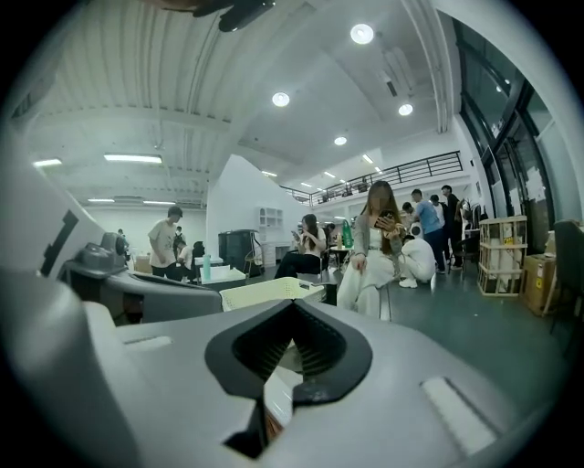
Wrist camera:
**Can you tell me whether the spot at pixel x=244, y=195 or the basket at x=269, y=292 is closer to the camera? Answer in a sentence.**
Of the basket at x=269, y=292 and the spot at pixel x=244, y=195, the one nearer the lens is the basket at x=269, y=292.

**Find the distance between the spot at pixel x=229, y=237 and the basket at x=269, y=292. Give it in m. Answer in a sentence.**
A string stretched from the spot at pixel x=229, y=237 to the basket at x=269, y=292 would measure 2.56 metres.

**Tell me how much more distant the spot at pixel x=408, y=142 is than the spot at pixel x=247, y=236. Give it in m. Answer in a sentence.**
The front-to-back separation from the spot at pixel x=247, y=236 back to the spot at pixel x=408, y=142 is 0.99 metres.

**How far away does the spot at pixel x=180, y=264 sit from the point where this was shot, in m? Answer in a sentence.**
The camera is separated from the spot at pixel x=180, y=264 by 2.47 metres.

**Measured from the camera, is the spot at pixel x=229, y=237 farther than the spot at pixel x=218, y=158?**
yes

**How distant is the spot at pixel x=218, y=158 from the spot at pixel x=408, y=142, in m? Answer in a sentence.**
The estimated distance from the spot at pixel x=218, y=158 to the spot at pixel x=408, y=142 is 6.35 metres.

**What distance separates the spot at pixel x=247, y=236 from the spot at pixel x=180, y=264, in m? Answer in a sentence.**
Going straight from the spot at pixel x=247, y=236 to the spot at pixel x=180, y=264 covers 1.69 metres.

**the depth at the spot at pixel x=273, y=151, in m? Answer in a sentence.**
The camera is separated from the spot at pixel x=273, y=151 by 6.28 metres.

